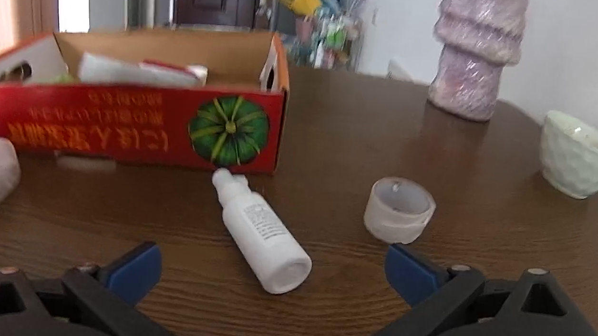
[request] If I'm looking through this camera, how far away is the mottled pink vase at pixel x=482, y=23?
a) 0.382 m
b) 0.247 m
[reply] a
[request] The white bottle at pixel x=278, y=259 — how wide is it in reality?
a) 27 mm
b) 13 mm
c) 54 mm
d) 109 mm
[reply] a
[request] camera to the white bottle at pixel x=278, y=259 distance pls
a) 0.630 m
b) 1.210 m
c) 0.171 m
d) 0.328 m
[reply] c
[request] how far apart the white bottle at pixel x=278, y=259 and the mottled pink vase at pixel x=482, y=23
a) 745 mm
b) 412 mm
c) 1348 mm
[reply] b
